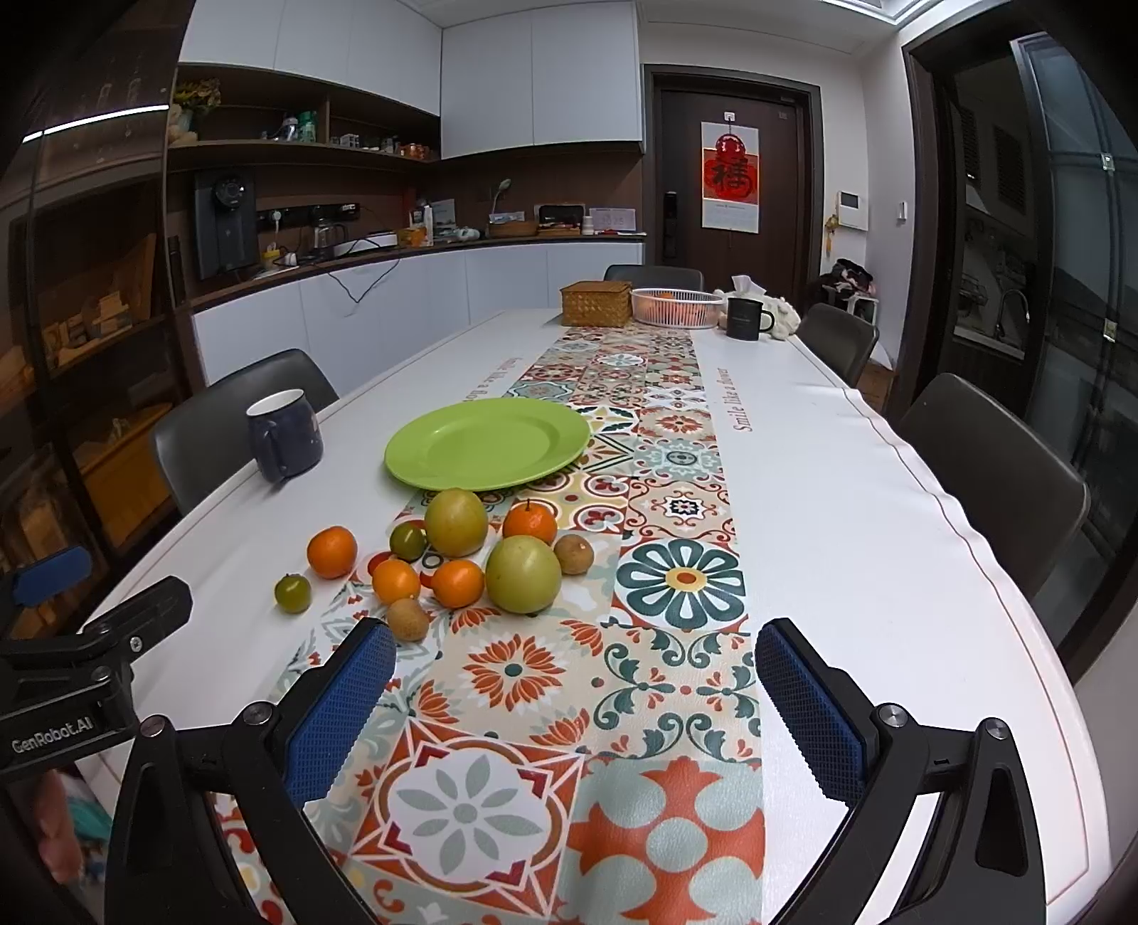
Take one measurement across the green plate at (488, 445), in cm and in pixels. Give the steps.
Real size ≈ 22.0 cm
Edges: (385, 453), (589, 436)
Size in pixels = √((589 - 385)² + (453 - 436)²) = 205 px
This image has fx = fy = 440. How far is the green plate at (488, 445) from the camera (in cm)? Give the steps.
Distance = focal length × real size / size in pixels = 440 × 22.0 / 205 = 47.2 cm
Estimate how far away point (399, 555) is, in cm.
31.3
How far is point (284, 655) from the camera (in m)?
0.236
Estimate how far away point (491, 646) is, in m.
0.256
